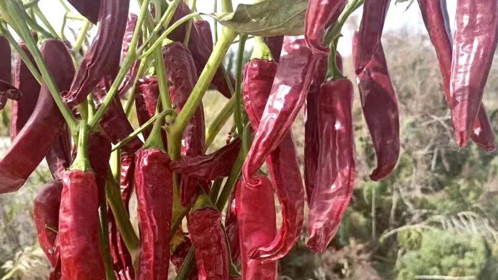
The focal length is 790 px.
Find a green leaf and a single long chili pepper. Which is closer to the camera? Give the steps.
Green leaf: pixel (270, 15), depth ≈ 45.5 cm
Single long chili pepper: pixel (473, 19), depth ≈ 51.2 cm
Comparison: 45.5 < 51.2
Closer: green leaf
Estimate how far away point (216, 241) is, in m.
0.581
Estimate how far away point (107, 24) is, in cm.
52.8
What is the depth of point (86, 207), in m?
0.540
